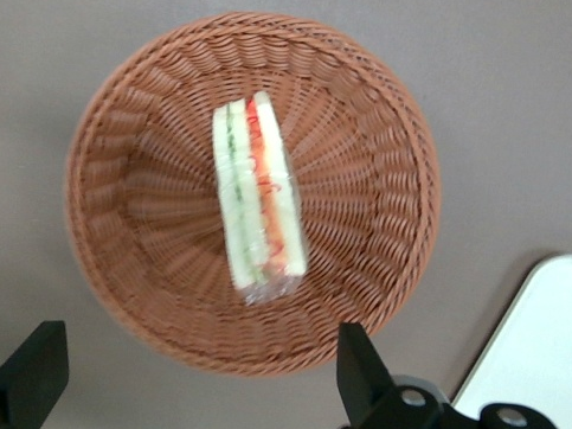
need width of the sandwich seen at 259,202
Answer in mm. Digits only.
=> 52
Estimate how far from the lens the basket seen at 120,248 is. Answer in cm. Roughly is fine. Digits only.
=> 39
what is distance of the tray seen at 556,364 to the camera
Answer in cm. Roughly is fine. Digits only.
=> 43
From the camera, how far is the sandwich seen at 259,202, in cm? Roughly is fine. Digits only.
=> 31
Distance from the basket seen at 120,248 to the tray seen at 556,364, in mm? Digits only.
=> 421
